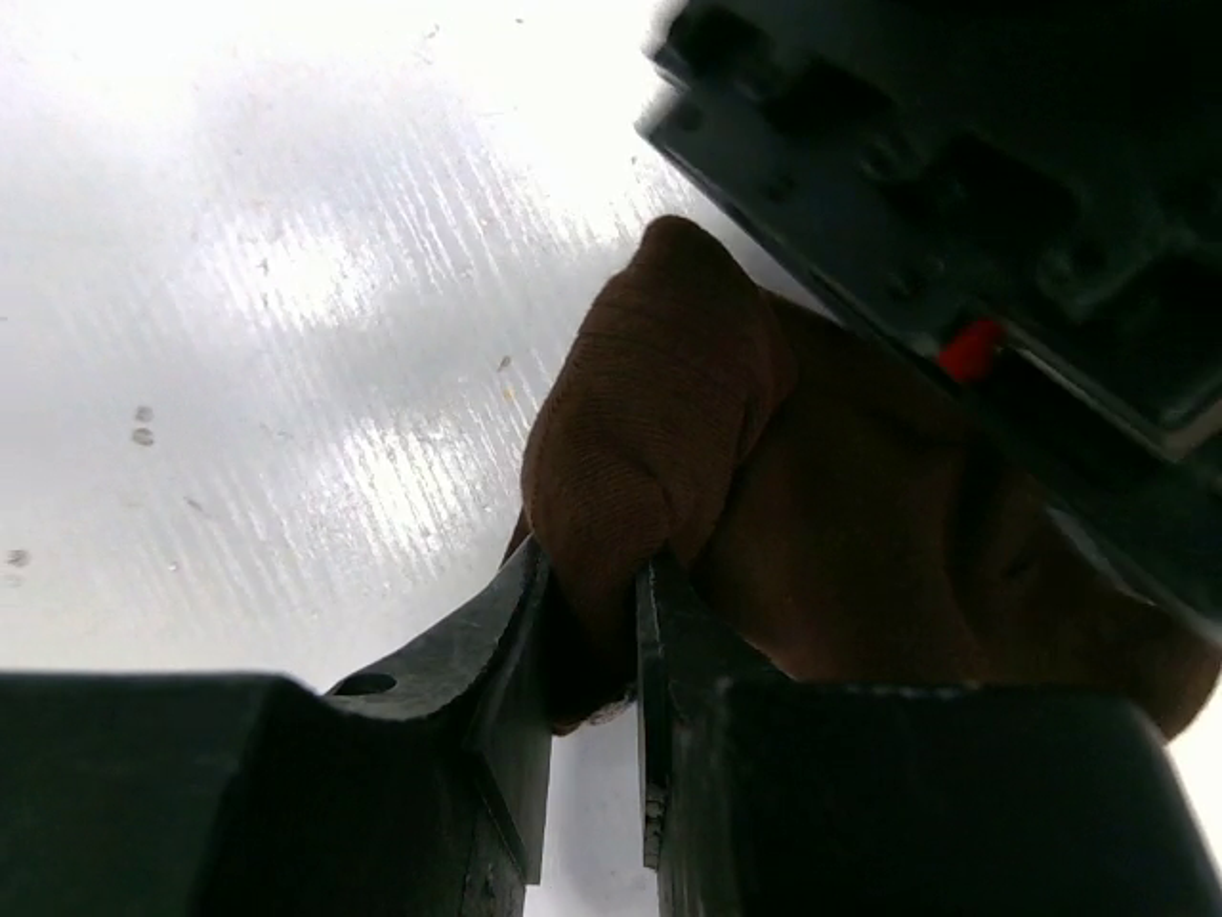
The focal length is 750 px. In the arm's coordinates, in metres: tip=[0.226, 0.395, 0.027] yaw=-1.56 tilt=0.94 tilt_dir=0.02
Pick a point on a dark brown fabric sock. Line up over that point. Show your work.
Dark brown fabric sock: pixel (718, 428)
Going straight down, the gripper lands at: (600, 547)
Offset right in the image: about 0.022 m
Offset up in the image: about 0.023 m
Image right, in the arm's axes = (cos(yaw), sin(yaw)) = (cos(-1.56), sin(-1.56)) = (0.011, -1.000)
Image up, in the arm's axes = (-sin(yaw), cos(yaw)) = (1.000, 0.011)
Move = offset right * image right + offset up * image up = 0.022 * (0.011, -1.000) + 0.023 * (1.000, 0.011) = (0.023, -0.022) m
Target = tip + move = (0.226, 0.395) + (0.023, -0.022) = (0.249, 0.373) m
Length of the move = sqrt(0.023^2 + (-0.022)^2) = 0.032 m
Lined up already (within 0.02 m)? 0.032 >= 0.02, so no
